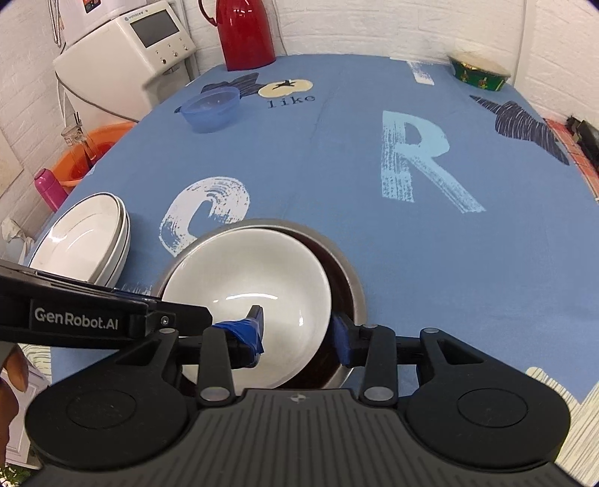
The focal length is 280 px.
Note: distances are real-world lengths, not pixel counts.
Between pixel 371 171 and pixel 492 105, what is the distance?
36.5 cm

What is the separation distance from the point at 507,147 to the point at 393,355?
1.348 ft

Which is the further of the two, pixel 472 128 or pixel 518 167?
pixel 472 128

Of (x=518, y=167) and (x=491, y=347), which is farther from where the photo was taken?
(x=518, y=167)

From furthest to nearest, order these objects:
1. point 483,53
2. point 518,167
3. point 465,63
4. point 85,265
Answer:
point 483,53, point 465,63, point 518,167, point 85,265

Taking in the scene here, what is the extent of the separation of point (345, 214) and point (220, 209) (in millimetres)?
131

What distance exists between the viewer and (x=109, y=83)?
57.7cm

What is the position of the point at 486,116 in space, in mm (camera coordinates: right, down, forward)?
(327, -224, 372)

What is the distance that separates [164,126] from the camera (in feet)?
1.499

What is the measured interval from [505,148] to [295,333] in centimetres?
39.4

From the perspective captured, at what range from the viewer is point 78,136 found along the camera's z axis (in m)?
0.585

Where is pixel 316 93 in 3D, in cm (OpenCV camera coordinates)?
(3.1, -27.1, 45.2)

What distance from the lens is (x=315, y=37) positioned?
0.610 metres

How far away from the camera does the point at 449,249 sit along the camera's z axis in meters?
0.225

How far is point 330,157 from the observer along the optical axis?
0.322 m

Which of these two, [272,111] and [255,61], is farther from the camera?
[255,61]

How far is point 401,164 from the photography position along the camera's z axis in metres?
0.302

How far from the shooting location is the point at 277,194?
0.958ft

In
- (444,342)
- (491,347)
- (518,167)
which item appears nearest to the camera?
(444,342)

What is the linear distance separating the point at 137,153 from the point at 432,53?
0.737 m

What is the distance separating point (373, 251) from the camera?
0.768ft

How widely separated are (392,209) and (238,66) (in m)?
0.610

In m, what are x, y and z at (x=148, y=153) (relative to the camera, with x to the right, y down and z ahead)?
(-0.251, -0.151, 0.399)
